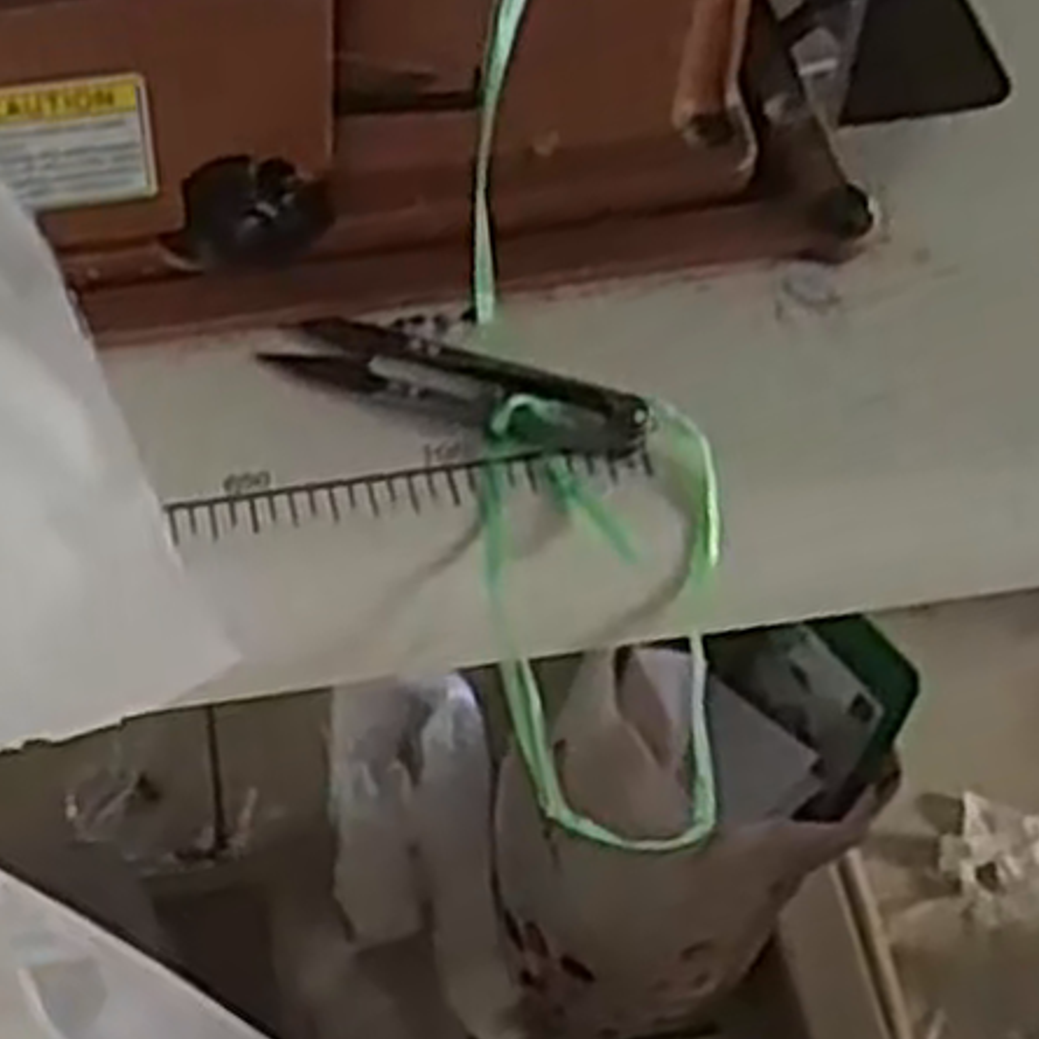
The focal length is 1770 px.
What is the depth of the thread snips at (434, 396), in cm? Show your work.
Edge pixels: (288, 336), (645, 436)
True size ~ 9.7 cm
Apparent size = sqrt((645 - 288)**2 + (436 - 336)**2) = 371 px
Depth = focal length * true size / apparent size = 1770 * 9.7 / 371 = 46.3 cm
